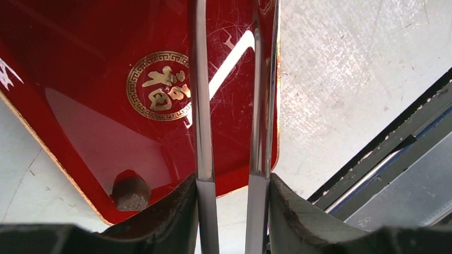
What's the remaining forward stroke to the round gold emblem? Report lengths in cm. 7.3 cm
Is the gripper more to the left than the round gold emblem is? no
